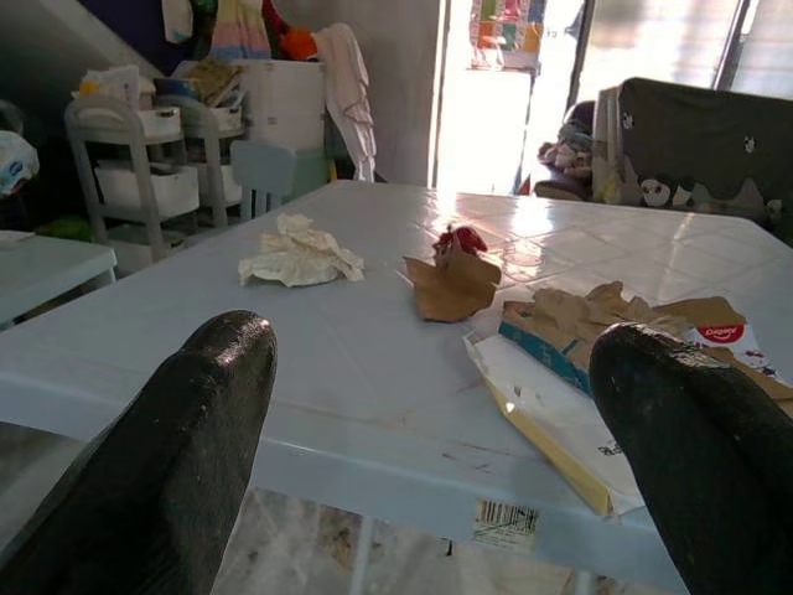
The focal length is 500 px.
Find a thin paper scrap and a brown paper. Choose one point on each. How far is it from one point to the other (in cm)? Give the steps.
Thin paper scrap: pixel (299, 257), depth ~ 51.5 cm
Brown paper: pixel (452, 290), depth ~ 47.6 cm
Difference in the image plane ~ 15.7 cm
Depth difference = 51.5 - 47.6 = 3.9 cm
Total distance = sqrt(difference in the image plane**2 + depth difference**2) = sqrt(15.7**2 + 3.9**2) = 16.2 cm
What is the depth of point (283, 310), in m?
0.444
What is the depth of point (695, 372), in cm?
7.5
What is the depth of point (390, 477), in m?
0.266
